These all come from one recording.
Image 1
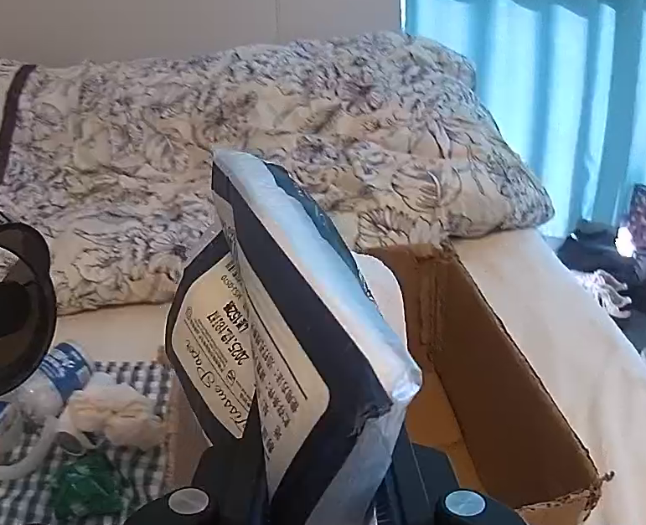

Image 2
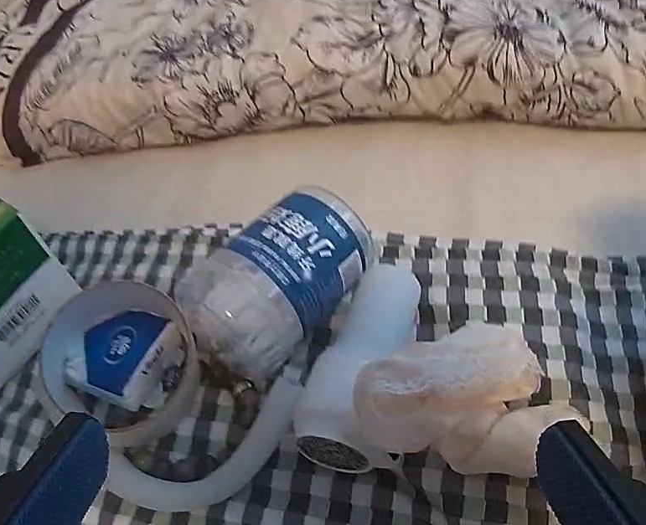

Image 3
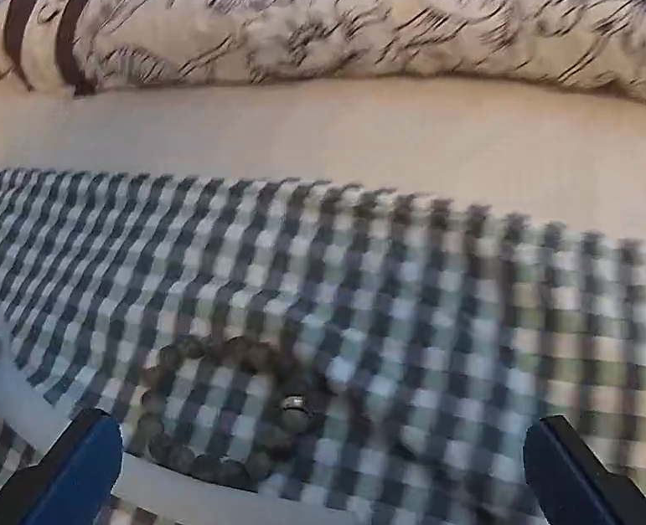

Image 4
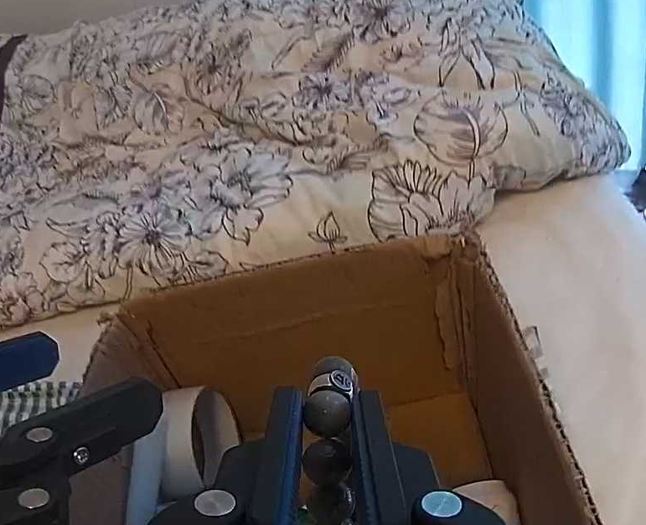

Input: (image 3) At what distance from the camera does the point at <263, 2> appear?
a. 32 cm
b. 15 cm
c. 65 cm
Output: a
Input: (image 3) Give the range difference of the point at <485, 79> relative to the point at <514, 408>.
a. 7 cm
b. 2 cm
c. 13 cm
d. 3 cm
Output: c
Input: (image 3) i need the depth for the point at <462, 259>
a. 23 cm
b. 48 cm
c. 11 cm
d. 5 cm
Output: a
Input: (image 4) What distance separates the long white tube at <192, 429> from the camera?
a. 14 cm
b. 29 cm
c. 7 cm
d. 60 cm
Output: b
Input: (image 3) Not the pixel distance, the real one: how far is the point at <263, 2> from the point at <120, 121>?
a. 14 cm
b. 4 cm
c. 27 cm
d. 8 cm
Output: a
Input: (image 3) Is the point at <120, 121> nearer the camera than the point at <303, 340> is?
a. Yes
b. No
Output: b
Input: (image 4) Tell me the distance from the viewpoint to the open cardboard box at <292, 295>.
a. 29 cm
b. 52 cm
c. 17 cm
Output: a
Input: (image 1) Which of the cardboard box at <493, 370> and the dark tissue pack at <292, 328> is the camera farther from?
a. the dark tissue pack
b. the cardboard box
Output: b
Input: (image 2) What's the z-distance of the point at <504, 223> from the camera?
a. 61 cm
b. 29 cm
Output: b
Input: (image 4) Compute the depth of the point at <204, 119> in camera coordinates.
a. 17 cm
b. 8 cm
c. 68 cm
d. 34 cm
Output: c
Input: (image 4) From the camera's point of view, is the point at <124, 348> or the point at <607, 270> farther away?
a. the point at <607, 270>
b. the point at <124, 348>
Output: a
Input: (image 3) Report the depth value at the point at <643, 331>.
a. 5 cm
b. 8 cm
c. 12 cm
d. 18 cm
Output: d
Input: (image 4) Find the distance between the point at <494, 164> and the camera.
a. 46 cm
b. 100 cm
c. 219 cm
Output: a
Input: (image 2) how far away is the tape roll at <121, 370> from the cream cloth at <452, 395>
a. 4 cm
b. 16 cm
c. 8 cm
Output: b
